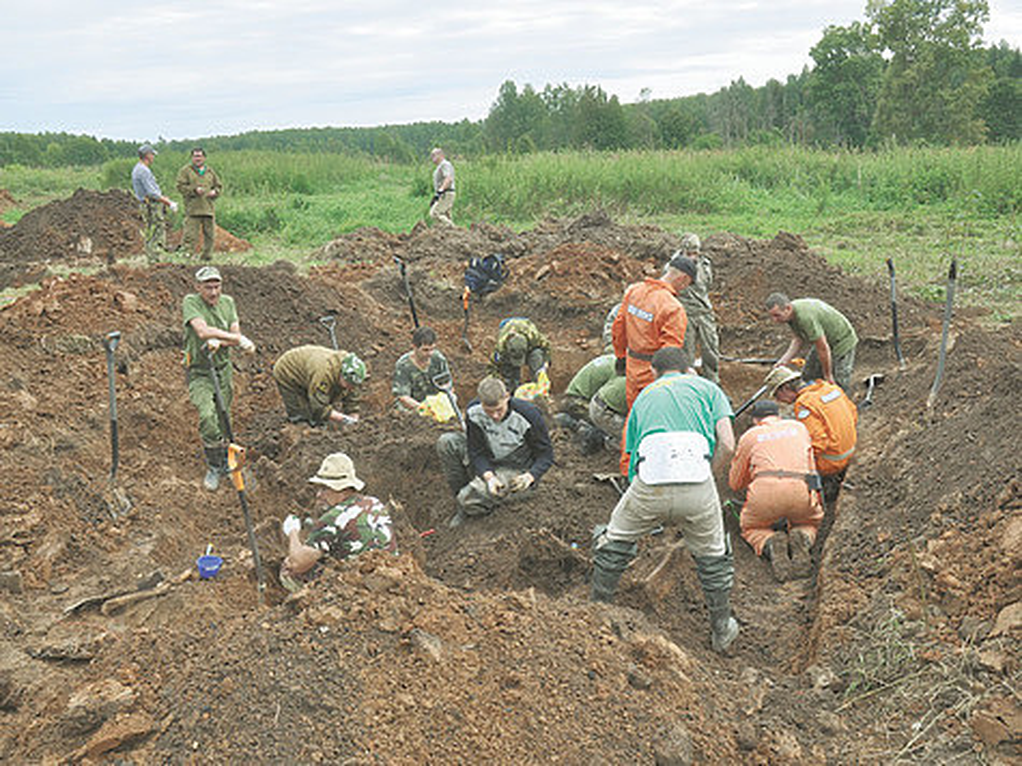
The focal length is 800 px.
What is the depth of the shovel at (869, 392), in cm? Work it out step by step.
Edge pixels: (880, 373), (861, 406)
True size ≈ 36.5 cm
Size in pixels = √((880 − 861)² + (406 − 373)²) = 38 px
Depth = focal length × true size ÷ size in pixels = 800 × 36.5 ÷ 38 = 768.4 cm
